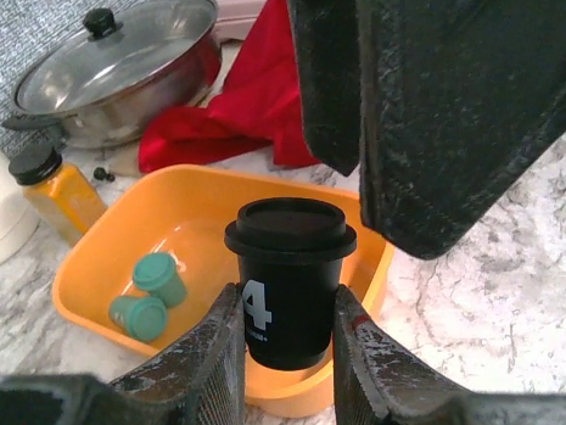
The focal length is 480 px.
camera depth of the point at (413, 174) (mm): 75
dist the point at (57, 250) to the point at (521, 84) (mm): 506
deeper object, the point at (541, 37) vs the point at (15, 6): point at (15, 6)
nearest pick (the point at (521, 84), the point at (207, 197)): point at (521, 84)
